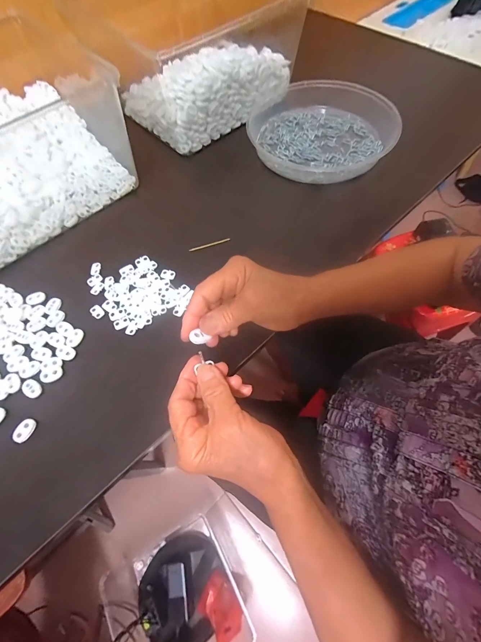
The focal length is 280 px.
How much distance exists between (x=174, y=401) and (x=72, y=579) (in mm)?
996

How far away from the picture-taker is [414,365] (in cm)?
34.2

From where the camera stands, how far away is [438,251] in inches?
11.78

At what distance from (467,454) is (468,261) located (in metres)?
0.177

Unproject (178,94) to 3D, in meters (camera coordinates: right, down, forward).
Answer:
(-0.094, -0.343, 0.421)

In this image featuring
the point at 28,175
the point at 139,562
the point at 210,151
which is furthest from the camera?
the point at 139,562

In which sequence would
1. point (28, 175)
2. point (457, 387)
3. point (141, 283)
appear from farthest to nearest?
1. point (28, 175)
2. point (141, 283)
3. point (457, 387)

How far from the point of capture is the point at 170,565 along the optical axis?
0.797m

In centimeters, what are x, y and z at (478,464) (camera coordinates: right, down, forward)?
(17.0, 10.3, 19.8)

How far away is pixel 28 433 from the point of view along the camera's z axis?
0.281m

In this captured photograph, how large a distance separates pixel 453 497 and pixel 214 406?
7.63 inches

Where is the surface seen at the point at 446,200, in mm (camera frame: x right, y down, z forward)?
(1018, -594, 1374)

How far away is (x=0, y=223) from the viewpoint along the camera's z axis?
372 mm

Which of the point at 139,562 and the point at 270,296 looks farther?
the point at 139,562

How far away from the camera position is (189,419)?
0.707 feet

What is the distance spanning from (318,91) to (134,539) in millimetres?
1247

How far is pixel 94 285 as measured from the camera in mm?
360

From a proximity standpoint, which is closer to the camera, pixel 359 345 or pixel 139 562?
pixel 359 345

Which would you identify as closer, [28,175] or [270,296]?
[270,296]

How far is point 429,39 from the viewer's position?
2.713ft

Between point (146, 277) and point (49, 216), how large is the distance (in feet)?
0.591

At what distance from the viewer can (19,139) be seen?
429mm

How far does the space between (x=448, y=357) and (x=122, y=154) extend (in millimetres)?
529
